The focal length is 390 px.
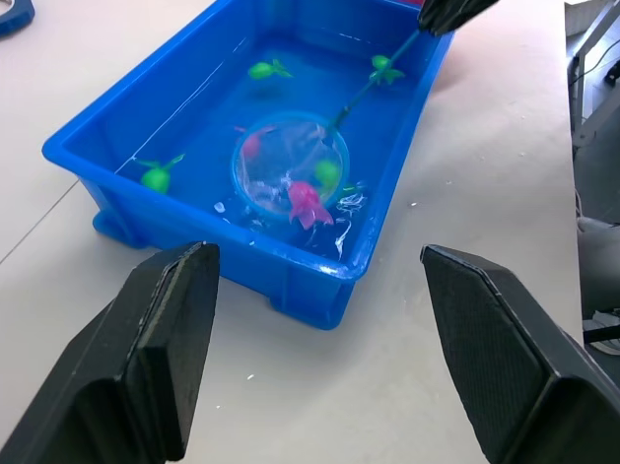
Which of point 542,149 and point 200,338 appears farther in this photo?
point 542,149

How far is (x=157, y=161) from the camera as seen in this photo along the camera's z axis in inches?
11.17

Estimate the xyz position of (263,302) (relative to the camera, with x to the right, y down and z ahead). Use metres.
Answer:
(-0.030, 0.045, 0.245)

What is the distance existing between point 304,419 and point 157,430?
0.167 metres

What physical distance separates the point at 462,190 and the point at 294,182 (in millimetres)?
150

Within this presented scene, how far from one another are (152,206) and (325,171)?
0.121 m

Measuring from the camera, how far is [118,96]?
9.38 inches

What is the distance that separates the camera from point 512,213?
0.313 m

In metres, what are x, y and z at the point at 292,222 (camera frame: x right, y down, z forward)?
(-0.012, -0.007, 0.262)

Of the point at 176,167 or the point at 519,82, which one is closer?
the point at 176,167

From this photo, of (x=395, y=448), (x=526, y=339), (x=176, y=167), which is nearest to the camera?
(x=526, y=339)

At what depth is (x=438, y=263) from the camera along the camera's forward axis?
0.090 m

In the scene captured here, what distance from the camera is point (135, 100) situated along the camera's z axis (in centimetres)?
25.3

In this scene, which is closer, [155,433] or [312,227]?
[155,433]

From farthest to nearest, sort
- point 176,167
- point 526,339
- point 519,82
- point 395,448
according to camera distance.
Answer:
point 519,82
point 176,167
point 395,448
point 526,339

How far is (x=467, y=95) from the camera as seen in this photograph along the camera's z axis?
40.0cm

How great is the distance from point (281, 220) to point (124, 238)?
0.343ft

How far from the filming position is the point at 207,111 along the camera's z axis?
0.318 metres

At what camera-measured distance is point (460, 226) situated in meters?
0.299

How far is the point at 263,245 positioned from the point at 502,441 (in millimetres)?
141

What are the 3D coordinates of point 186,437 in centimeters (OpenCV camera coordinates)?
(-2.2, 3.6, 6.8)

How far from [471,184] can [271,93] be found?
192 millimetres

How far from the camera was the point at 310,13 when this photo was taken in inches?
14.44
